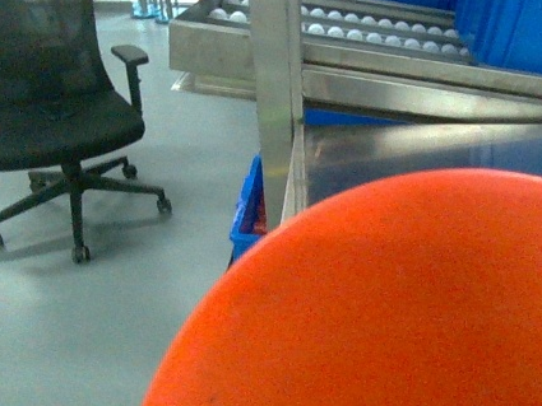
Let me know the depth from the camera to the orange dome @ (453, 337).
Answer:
7.1 cm
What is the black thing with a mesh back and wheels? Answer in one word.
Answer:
Chair
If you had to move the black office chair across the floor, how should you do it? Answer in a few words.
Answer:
Roll it on its casters.
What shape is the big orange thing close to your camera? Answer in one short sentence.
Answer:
It looks rounded, like a dome or a ball.
